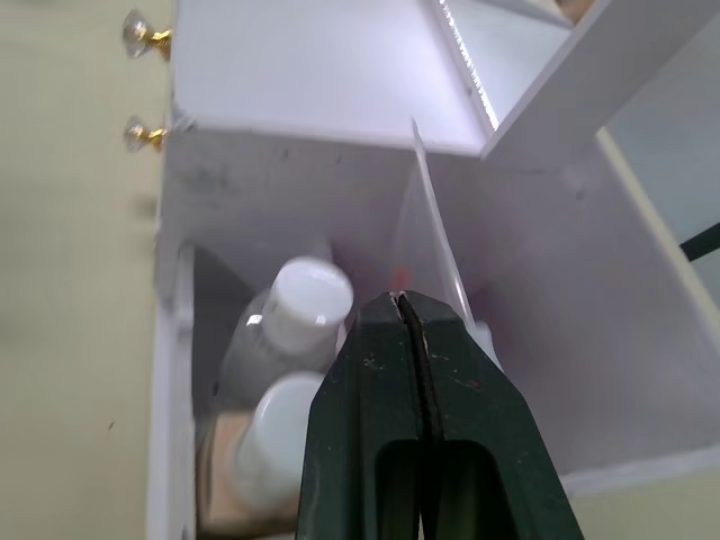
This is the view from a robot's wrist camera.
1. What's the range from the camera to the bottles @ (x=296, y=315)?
0.122 m.
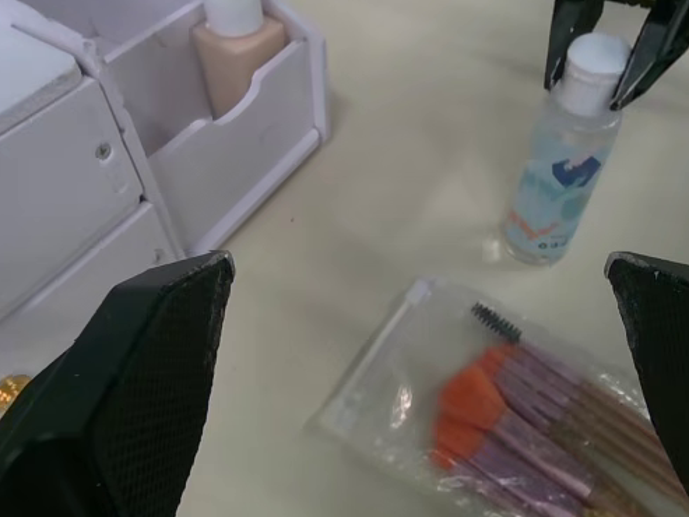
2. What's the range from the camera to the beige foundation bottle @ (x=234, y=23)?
0.239 m.
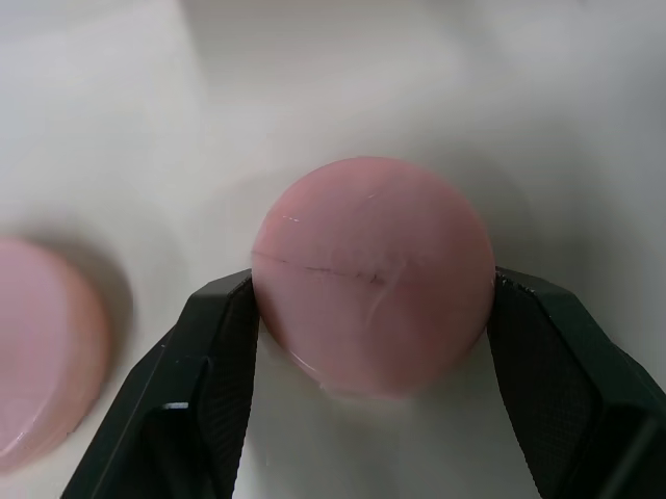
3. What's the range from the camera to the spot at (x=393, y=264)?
0.081 m.
